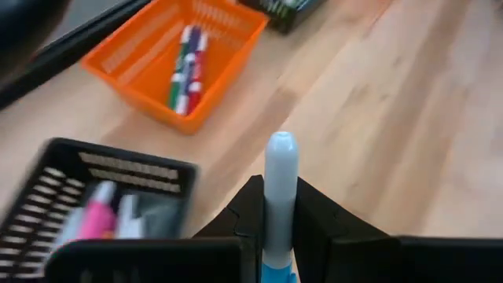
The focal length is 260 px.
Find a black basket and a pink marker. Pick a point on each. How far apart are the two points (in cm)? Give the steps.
Black basket: pixel (77, 163), depth ~ 20.3 cm
Pink marker: pixel (98, 223), depth ~ 19.2 cm
Difference in the image plane ~ 5.1 cm
Depth difference = 20.3 - 19.2 = 1.1 cm
Straight-line distance = sqrt(difference in the image plane**2 + depth difference**2) = sqrt(5.1**2 + 1.1**2) = 5.2 cm
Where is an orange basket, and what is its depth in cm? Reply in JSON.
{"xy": [131, 60], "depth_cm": 26.8}
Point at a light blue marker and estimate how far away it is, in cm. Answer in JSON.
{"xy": [281, 150], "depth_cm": 8.0}
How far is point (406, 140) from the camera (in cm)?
29.5
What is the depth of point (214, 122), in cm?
27.3
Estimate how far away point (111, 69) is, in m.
0.248
